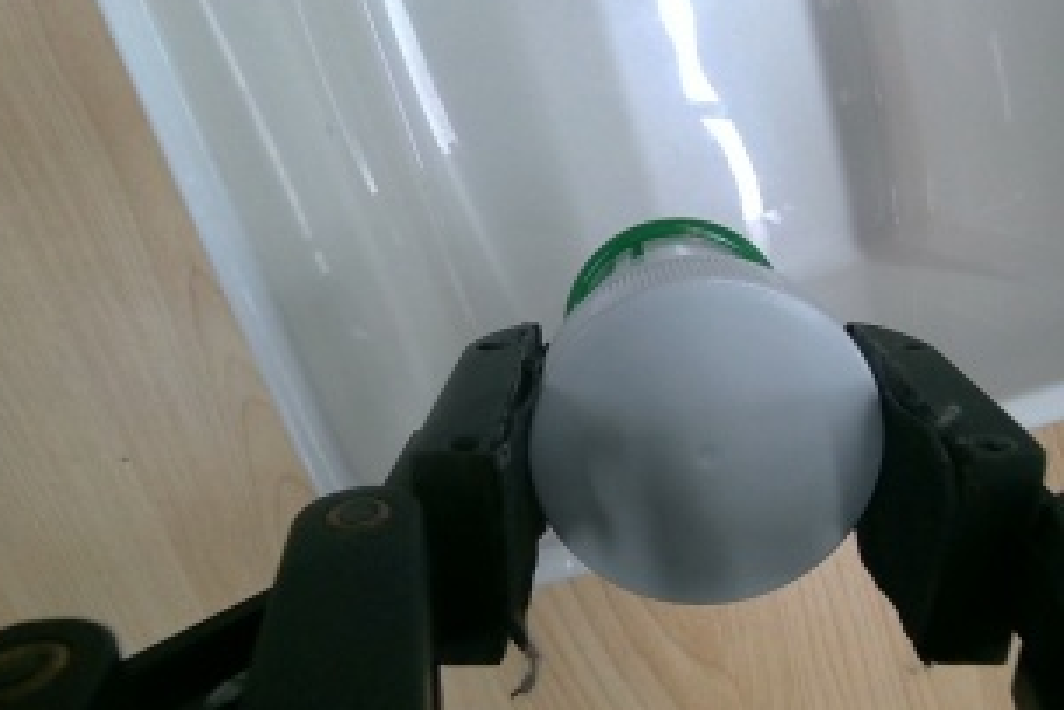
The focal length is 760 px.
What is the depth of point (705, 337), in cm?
8.4
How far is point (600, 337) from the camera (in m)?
0.085
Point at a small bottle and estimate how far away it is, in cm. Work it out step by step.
Position in the image: (708, 435)
Edge pixels: (575, 554), (806, 301)
Span in the image = sqrt((806 - 575)^2 + (554 - 301)^2) = 343 px
Physical span: about 3.9 cm
Depth = focal length * physical span / span in the image = 760 * 3.9 / 343 = 8.6 cm
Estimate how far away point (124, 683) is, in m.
0.057
